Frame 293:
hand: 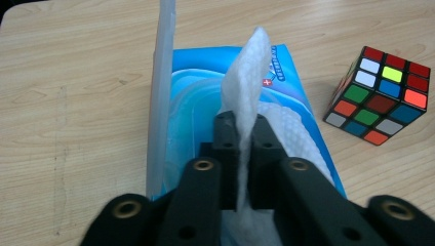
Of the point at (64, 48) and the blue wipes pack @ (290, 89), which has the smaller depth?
The blue wipes pack @ (290, 89)
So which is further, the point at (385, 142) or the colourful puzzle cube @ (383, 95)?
The point at (385, 142)
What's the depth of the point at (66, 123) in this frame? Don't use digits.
Twenty-one centimetres
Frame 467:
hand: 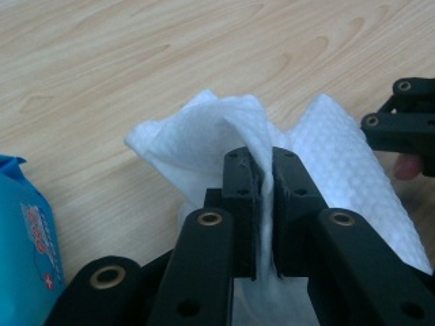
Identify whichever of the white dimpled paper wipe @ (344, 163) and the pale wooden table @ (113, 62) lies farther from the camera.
The pale wooden table
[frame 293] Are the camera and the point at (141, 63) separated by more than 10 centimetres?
Yes
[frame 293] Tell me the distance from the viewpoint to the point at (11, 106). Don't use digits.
Twenty-two centimetres
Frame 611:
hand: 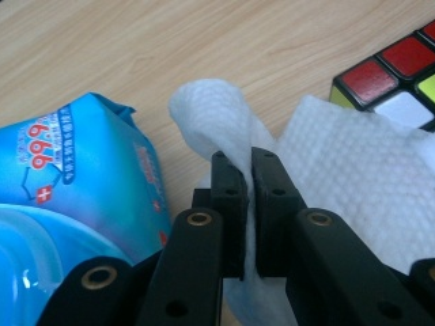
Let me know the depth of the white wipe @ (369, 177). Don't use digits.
Nine centimetres
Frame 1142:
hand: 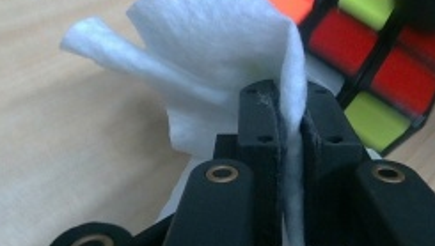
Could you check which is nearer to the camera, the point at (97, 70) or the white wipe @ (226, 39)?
The white wipe @ (226, 39)
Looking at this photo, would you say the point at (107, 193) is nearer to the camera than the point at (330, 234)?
No
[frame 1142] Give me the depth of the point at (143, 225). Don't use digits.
Twelve centimetres
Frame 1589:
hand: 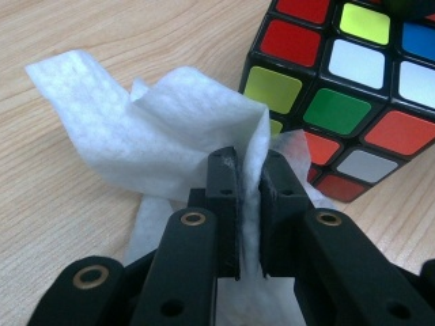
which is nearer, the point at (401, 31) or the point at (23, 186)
The point at (401, 31)
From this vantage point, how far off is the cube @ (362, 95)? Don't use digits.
Eight centimetres
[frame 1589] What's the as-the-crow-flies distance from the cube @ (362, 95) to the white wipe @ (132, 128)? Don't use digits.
Six centimetres
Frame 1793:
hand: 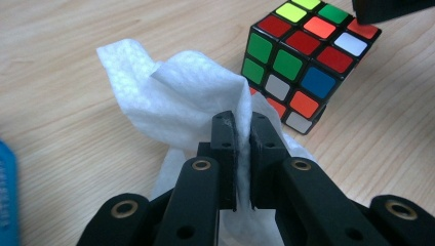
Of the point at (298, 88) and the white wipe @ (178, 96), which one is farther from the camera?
The point at (298, 88)
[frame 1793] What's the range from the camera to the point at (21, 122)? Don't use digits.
Fourteen centimetres
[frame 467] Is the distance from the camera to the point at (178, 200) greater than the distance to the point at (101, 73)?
No
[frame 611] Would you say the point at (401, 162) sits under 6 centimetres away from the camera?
No
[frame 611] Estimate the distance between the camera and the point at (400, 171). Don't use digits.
Nine centimetres
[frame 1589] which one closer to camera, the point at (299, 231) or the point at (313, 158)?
The point at (299, 231)
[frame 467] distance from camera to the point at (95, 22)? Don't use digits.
Twenty-four centimetres
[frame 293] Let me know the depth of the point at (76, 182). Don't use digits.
Eighteen centimetres
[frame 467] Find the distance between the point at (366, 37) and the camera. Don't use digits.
Twenty-five centimetres
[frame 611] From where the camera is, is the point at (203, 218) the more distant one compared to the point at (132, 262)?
No
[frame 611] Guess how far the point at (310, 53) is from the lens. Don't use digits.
Nineteen centimetres
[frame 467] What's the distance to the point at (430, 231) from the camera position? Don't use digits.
Seventeen centimetres
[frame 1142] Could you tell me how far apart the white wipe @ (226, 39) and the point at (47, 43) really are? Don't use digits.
Ten centimetres
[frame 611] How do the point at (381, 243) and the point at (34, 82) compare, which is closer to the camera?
The point at (381, 243)
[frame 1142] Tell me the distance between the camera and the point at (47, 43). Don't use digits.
Fifteen centimetres
